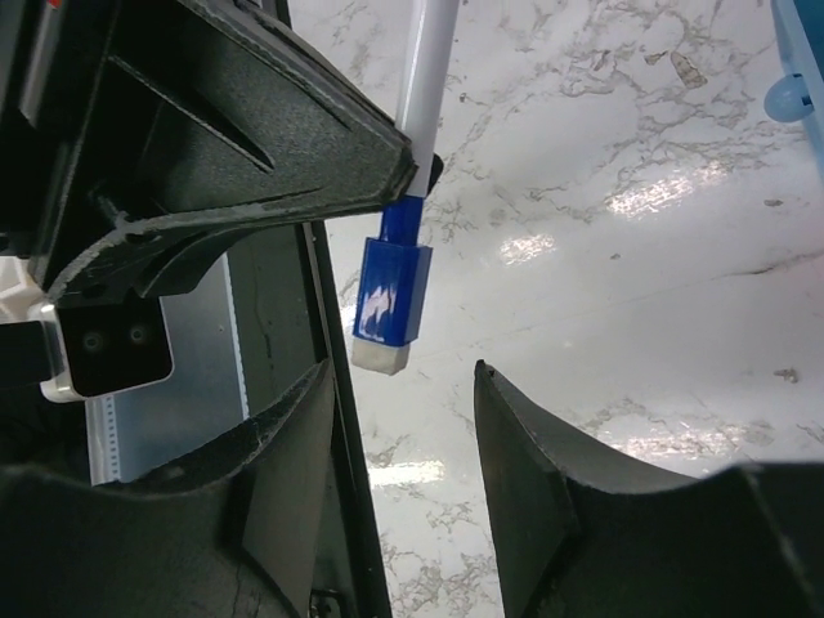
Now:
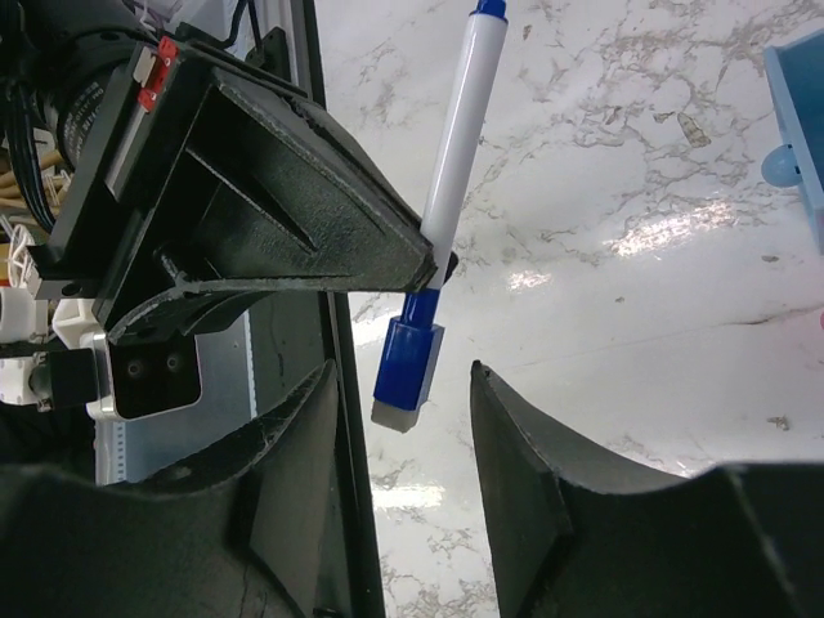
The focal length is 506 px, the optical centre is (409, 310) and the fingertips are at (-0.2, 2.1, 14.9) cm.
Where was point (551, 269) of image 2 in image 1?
[542, 229]
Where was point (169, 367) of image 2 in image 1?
[133, 339]
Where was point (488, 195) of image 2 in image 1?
[473, 155]
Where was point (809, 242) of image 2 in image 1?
[815, 182]
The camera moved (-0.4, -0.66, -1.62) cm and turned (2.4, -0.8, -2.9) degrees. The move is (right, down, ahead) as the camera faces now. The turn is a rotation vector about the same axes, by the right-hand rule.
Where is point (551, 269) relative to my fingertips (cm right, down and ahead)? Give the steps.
Match in image 1: (542, 229)
Lens distortion: small
Corrected for the turn = (542, 229) rotated by (-2.4, 0.8, 2.9) degrees = (552, 257)
Shift in y = 257 − 269 = -12 px
Pixels from centre = 257 − 310 = -53 px
Depth = (focal length × move down − pixels from centre × move ahead) / shift = (506 × (-0.66) − (-53) × (-1.62)) / (-12) = (-333.96 − 85.86) / (-12) = -419.82 / (-12) = 35.0 cm
Right of the camera = (x − centre x) × depth / focal length = (551 − 409) × 35.0 / 506 = 9.8 cm
Down from the camera = (y − centre y) × depth / focal length = (269 − 310) × 35.0 / 506 = -2.8 cm
From the fingertips = (right, down, depth) − fingertips = (9.8, -2.8, 35.0) − (-0.2, 2.1, 14.9) = (10.0, -4.9, 20.1) cm
Between the fingers? no
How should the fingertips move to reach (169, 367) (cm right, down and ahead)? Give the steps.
Match in image 1: (133, 339)
Lens distortion: small
Corrected for the turn = (133, 339) rotated by (-2.4, 0.8, 2.9) degrees = (140, 346)
Shift in x = 140 − 169 = -29 px
Pixels from centre = 140 − 409 = -269 px
Depth = (focal length × move right − pixels from centre × move ahead) / shift = (506 × (-0.4) − (-269) × (-1.62)) / (-29) = (-202.4 − 435.78) / (-29) = -638.18 / (-29) = 22.0 cm
Right of the camera ≈ -10.6 cm
Down from the camera ≈ 2.5 cm
From the fingertips = (right, down, depth) − fingertips = (-10.6, 2.5, 22.0) − (-0.2, 2.1, 14.9) = (-10.4, 0.4, 7.1) cm
Between the fingers? no
